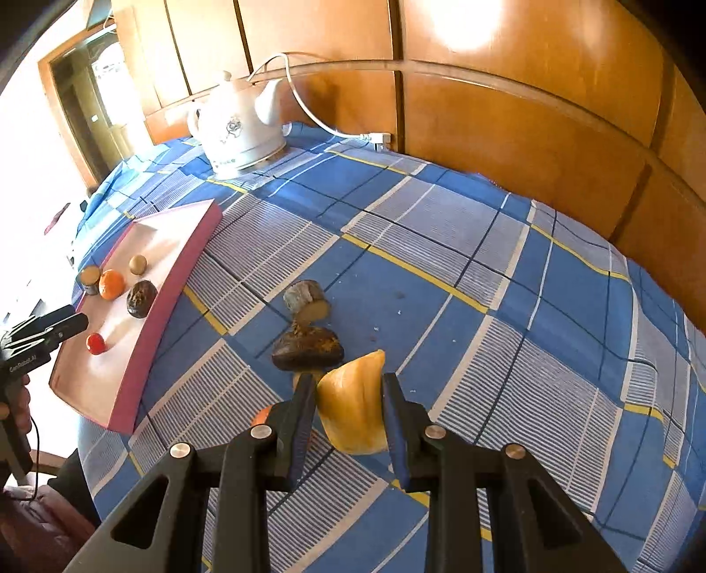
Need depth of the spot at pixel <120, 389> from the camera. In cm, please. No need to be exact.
16 cm
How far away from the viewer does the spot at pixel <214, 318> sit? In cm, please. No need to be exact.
24 cm
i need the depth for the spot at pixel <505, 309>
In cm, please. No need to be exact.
21 cm
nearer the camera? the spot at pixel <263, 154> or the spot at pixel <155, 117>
The spot at pixel <263, 154>
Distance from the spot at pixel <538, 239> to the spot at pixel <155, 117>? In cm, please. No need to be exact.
156 cm
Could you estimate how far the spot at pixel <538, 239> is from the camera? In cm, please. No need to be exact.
26 cm
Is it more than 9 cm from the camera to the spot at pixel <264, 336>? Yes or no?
Yes
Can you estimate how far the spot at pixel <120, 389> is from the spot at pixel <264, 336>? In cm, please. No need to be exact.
14 cm
